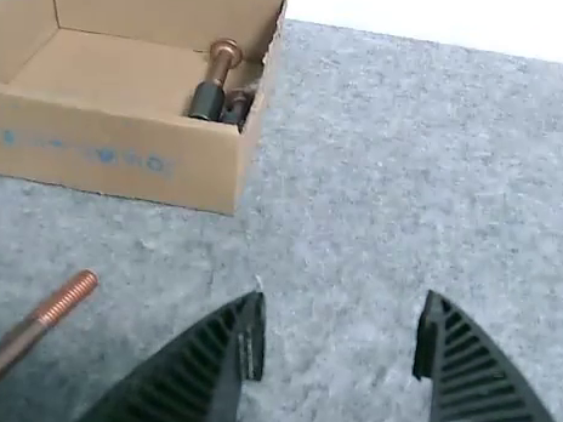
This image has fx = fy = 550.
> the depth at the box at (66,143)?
Around 24.8cm.
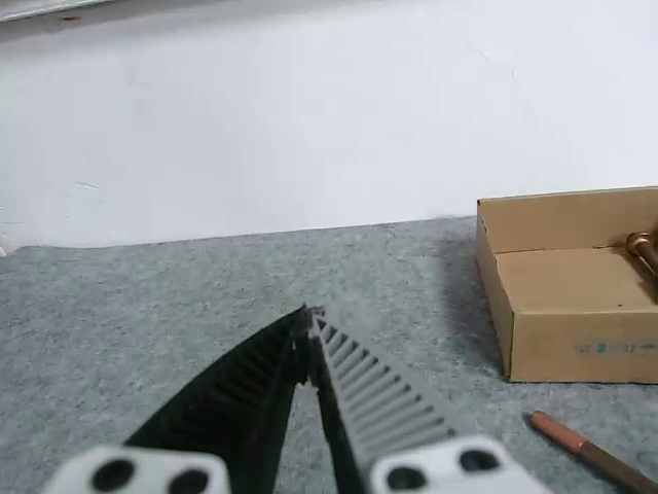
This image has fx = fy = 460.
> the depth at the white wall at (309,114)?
Around 44.2cm.
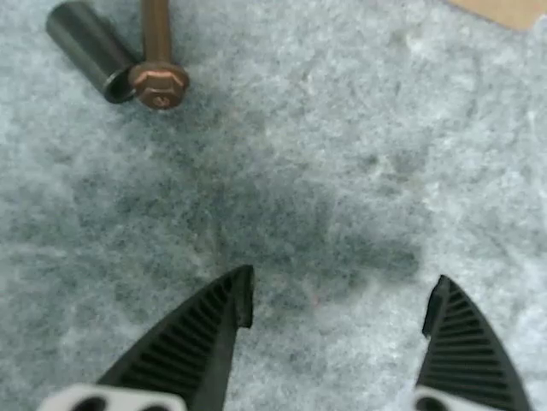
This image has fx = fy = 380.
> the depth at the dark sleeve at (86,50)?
Around 13.3cm.
